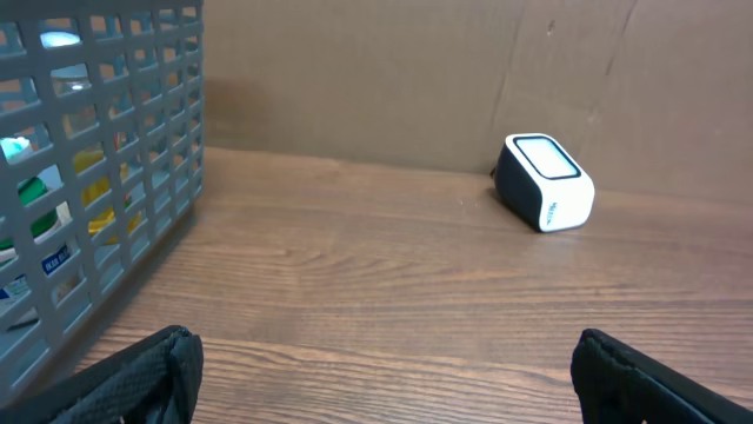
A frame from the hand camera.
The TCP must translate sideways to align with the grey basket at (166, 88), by 167 mm to the left.
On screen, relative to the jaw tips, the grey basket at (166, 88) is higher.
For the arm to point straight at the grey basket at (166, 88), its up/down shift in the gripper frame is 28 mm up.
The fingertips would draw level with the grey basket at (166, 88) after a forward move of 241 mm.
